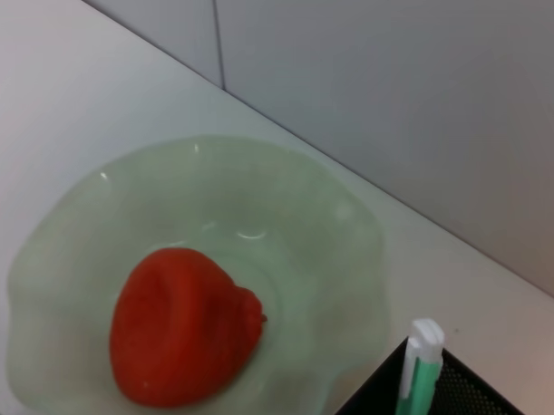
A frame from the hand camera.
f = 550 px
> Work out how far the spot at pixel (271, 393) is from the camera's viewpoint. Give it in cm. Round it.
33
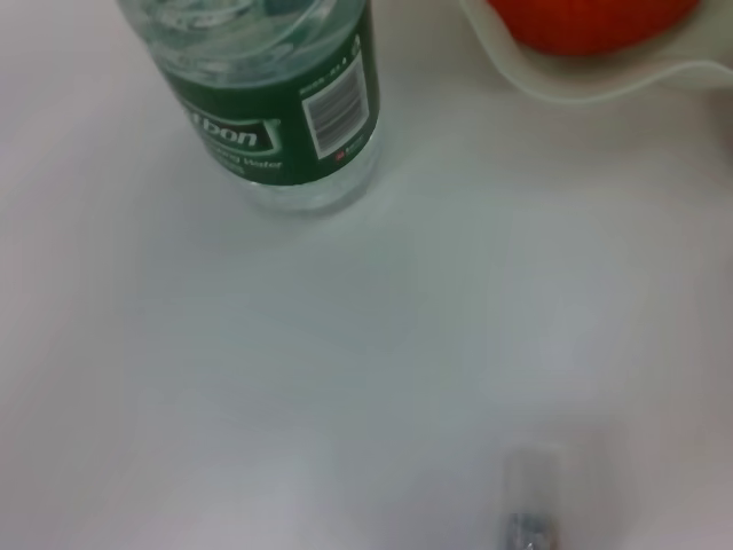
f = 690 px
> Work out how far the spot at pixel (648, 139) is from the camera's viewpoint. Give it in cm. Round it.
24
